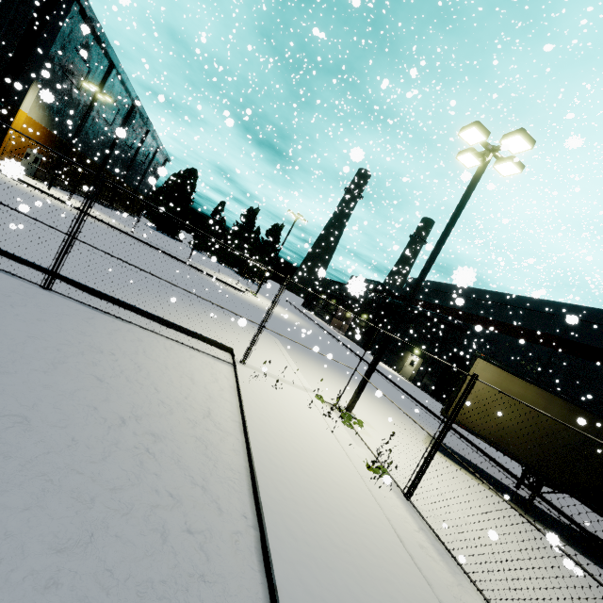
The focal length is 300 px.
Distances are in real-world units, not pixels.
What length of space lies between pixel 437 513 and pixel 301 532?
442 centimetres

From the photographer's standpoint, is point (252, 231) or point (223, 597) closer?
point (223, 597)

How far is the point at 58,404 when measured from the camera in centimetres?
403

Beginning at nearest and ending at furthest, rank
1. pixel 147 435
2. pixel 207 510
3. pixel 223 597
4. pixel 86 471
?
pixel 223 597 → pixel 86 471 → pixel 207 510 → pixel 147 435

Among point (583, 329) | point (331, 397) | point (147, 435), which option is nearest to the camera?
point (147, 435)

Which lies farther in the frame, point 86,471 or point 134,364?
point 134,364

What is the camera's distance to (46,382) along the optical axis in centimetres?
430

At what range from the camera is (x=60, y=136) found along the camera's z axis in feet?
106

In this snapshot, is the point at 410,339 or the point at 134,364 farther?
the point at 410,339

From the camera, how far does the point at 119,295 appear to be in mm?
9172

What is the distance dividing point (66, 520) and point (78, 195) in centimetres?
5007

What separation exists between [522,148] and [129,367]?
12008 mm

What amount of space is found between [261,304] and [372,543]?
1016 inches

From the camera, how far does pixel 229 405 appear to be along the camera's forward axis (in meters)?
6.45

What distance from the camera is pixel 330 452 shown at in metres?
6.41

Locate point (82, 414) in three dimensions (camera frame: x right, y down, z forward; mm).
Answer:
(-2969, 1526, 4086)

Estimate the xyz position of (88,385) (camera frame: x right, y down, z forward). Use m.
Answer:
(-3.32, 1.31, 4.70)

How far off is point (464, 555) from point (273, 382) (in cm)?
554

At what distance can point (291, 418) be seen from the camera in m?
7.06

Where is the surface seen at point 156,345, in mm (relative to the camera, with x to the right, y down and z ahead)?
(-3592, 1088, 7488)

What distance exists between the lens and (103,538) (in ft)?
9.10

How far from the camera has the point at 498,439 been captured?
1073 cm

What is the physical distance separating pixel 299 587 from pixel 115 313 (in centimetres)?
751
